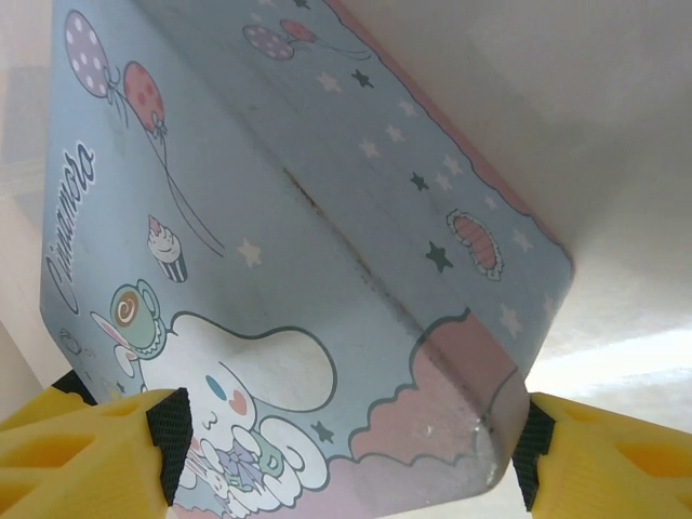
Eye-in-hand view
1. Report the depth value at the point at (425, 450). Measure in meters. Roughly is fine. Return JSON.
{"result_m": 0.08}
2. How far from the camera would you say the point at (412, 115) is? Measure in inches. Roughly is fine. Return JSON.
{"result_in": 4}
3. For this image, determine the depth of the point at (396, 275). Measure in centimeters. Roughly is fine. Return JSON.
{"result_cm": 7}
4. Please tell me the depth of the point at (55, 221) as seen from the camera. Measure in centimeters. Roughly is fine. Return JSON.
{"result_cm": 13}
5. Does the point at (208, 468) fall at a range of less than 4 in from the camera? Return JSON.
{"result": false}
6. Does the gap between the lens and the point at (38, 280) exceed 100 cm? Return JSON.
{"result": false}
